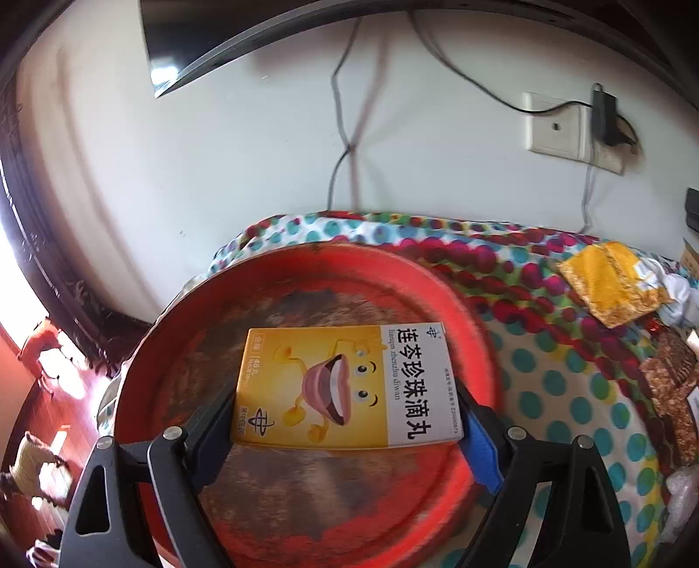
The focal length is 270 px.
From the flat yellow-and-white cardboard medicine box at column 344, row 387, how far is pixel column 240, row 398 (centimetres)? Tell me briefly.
4.0 centimetres
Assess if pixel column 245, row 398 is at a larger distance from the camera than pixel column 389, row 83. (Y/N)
N
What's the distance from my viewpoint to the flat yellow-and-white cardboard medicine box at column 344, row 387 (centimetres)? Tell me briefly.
Estimated at 9.3 centimetres.
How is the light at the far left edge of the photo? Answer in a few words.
Very bright, overexposed
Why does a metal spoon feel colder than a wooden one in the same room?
Metal conducts heat away from your hand faster than wood does.
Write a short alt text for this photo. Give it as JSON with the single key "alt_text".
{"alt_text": "A gripper holds a yellow and white box with a smiling cartoon mouth above a round tray on a dotted cloth."}
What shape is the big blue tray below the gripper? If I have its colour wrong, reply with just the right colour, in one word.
Red
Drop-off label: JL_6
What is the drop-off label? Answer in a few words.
It is JL_6
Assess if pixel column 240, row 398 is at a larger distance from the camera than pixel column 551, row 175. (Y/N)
N
